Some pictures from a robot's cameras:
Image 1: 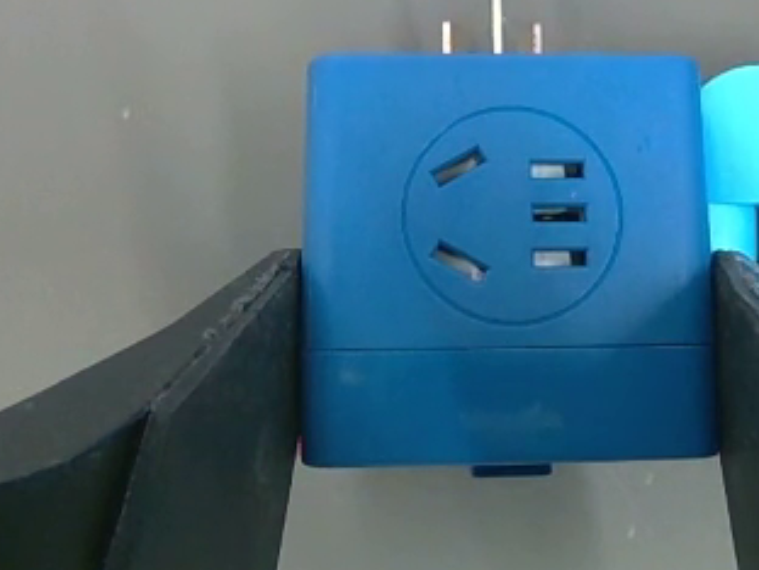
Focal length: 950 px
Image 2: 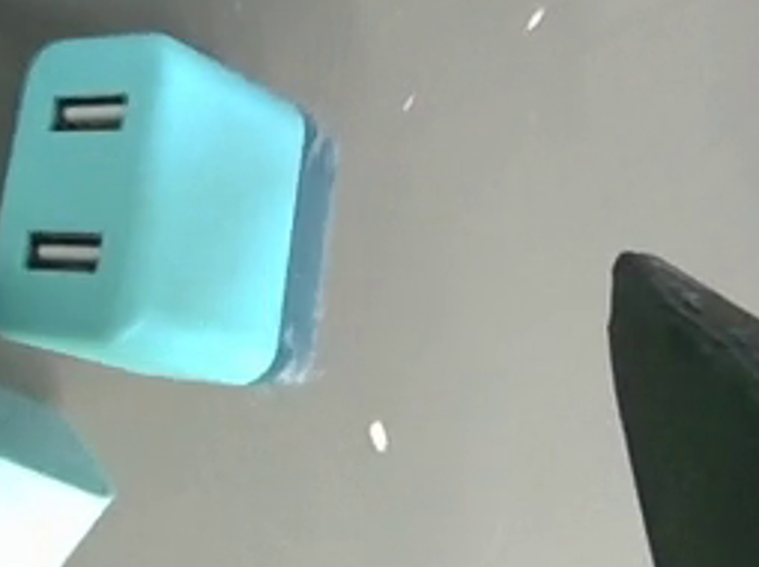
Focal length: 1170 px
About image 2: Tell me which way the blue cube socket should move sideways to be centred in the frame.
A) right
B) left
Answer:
A
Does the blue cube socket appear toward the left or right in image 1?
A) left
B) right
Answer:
B
